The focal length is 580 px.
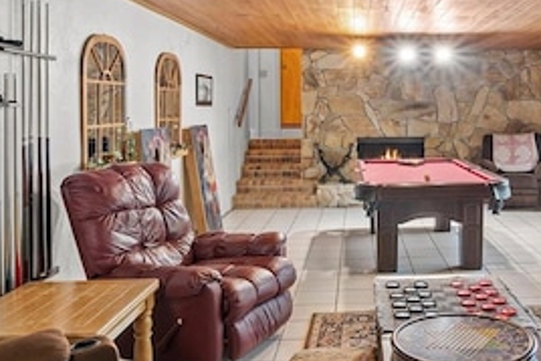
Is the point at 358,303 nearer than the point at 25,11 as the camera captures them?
No

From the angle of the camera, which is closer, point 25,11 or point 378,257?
point 25,11

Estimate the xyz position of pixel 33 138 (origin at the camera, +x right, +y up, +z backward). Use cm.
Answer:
(-122, 25, -347)

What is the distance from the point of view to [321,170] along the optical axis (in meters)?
8.43

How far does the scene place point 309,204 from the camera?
324 inches

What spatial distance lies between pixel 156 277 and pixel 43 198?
2.59 feet

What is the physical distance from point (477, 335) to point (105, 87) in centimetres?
325

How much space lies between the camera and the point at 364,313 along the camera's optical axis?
4.05 meters

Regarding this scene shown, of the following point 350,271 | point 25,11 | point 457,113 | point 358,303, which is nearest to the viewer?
point 25,11

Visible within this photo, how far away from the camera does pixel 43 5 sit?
3.54 meters

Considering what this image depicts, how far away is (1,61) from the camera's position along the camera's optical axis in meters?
3.20

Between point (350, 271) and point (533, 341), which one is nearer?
point (533, 341)

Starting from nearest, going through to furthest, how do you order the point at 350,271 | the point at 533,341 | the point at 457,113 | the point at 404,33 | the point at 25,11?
1. the point at 533,341
2. the point at 25,11
3. the point at 350,271
4. the point at 404,33
5. the point at 457,113

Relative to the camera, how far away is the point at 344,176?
8.41 meters

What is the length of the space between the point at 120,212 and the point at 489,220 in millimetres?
4686

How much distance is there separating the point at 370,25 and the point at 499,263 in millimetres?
2614

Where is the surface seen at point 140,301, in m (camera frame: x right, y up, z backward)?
(-0.57, -0.55, -3.02)

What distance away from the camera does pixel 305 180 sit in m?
8.46

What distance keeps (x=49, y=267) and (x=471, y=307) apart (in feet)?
7.88

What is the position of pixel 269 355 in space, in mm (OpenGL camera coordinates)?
(34, -991, -3545)

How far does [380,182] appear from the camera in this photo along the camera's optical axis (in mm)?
4974

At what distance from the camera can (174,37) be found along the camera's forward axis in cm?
602

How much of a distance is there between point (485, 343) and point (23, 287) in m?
2.31
